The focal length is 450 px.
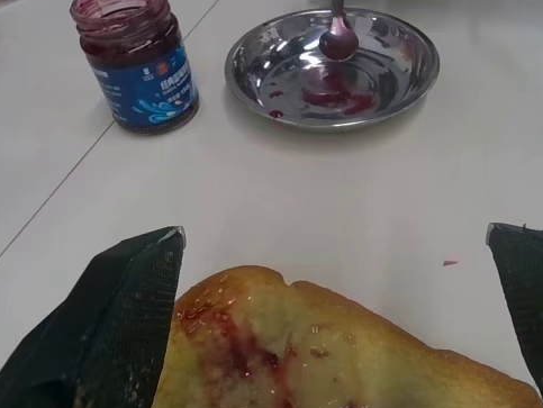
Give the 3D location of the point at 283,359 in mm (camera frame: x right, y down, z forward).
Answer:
(5, 59, 171)

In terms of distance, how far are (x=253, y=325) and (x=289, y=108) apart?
165mm

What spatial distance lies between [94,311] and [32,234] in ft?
0.72

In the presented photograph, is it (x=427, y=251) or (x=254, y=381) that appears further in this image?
(x=427, y=251)

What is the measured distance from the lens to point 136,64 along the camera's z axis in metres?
0.26

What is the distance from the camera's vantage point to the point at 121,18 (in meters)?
0.25

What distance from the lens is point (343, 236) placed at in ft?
0.76

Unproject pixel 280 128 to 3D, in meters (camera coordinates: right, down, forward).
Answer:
(0.006, -0.049, 0.293)

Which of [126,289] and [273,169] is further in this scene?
[273,169]

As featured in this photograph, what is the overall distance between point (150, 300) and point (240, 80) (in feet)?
0.78

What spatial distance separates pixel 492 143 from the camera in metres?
0.26

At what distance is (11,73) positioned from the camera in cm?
37.9

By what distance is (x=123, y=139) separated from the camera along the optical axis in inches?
12.05

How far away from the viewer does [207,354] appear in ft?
0.58

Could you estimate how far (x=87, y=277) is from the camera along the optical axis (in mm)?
76

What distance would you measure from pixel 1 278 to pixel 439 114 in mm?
272

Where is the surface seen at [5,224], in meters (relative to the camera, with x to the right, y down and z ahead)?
(-0.154, 0.012, 0.267)

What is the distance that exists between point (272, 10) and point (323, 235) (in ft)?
0.85

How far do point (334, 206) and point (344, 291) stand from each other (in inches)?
2.08

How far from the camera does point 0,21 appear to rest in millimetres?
447

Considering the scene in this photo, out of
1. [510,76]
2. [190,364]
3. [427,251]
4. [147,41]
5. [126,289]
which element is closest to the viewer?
[126,289]

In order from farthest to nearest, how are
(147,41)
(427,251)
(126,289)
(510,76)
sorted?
(510,76) → (147,41) → (427,251) → (126,289)

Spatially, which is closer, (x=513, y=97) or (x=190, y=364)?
(x=190, y=364)
